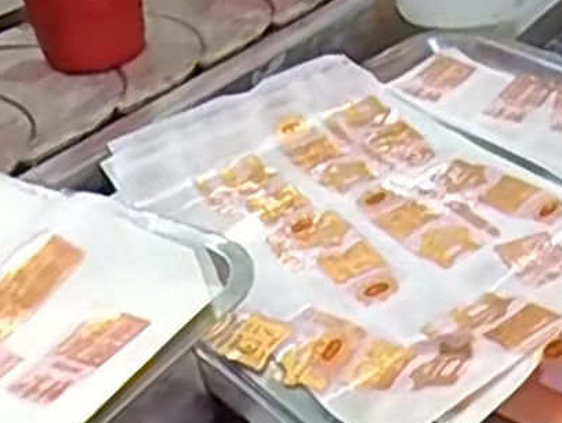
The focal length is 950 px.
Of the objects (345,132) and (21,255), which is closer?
(21,255)

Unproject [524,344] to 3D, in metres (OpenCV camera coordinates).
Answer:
(0.108, 0.060, 0.419)

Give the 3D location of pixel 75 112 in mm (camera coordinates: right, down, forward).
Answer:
(-139, -68, 668)

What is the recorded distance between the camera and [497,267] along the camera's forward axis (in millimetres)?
502

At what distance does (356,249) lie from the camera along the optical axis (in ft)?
1.747

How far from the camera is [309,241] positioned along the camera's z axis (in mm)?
543

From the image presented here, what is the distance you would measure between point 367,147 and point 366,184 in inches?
1.54

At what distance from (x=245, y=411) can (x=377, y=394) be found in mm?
59

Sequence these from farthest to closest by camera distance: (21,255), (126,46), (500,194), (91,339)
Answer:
(126,46), (500,194), (21,255), (91,339)

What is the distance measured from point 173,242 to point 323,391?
10.0cm

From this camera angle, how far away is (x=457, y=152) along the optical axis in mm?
593

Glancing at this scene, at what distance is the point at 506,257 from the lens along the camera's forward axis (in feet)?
1.666

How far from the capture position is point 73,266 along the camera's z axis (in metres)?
0.465

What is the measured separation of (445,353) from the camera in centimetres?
44.0

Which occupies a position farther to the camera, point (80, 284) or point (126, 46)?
point (126, 46)

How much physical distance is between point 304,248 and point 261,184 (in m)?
0.071

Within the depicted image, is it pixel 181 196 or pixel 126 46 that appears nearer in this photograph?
pixel 181 196

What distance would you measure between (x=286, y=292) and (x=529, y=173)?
0.566 ft

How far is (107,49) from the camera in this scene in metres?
0.690

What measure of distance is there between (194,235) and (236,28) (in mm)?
318

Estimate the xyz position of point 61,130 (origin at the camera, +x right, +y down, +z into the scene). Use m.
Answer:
(-0.144, -0.054, 0.653)

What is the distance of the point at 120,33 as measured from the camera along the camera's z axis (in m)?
0.692

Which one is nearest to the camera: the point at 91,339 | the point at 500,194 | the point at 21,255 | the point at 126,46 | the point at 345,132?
the point at 91,339
